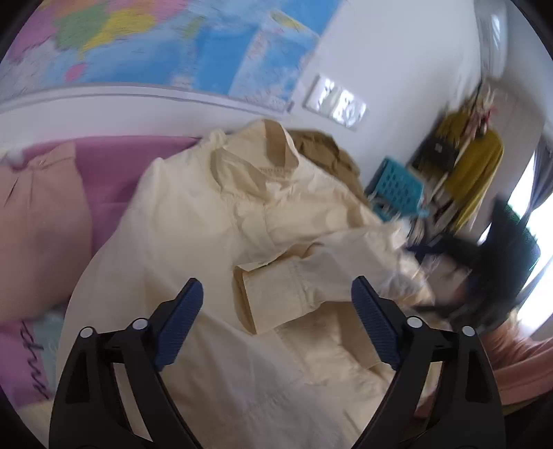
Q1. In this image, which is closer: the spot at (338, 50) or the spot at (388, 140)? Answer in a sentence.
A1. For the spot at (338, 50) versus the spot at (388, 140), closer to the camera is the spot at (338, 50).

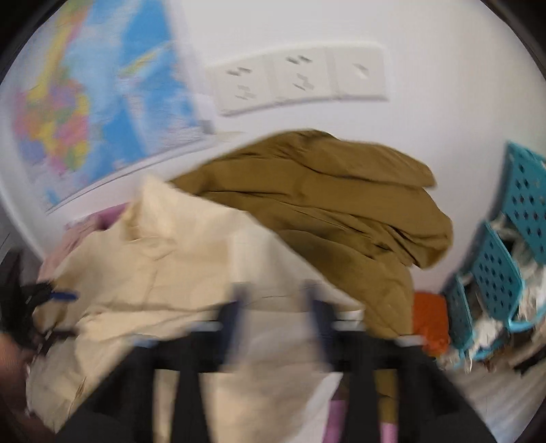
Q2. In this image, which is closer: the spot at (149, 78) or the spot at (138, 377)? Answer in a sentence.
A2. For the spot at (149, 78) versus the spot at (138, 377), closer to the camera is the spot at (138, 377).

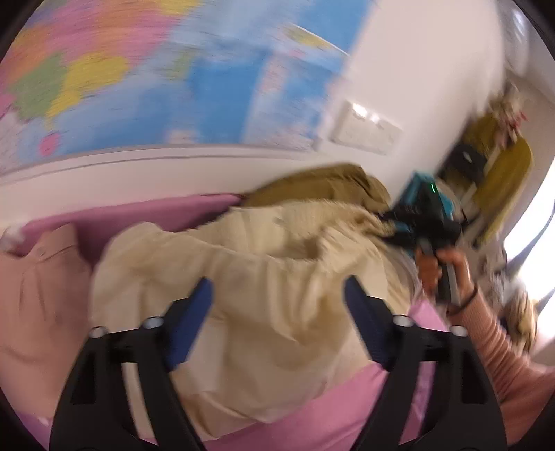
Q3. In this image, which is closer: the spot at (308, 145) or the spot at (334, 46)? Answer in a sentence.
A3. For the spot at (308, 145) versus the spot at (334, 46), closer to the camera is the spot at (334, 46).

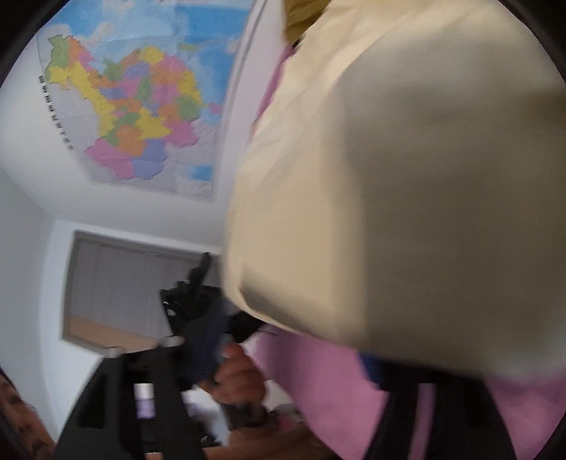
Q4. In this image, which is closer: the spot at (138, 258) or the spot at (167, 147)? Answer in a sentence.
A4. For the spot at (138, 258) versus the spot at (167, 147), closer to the camera is the spot at (167, 147).

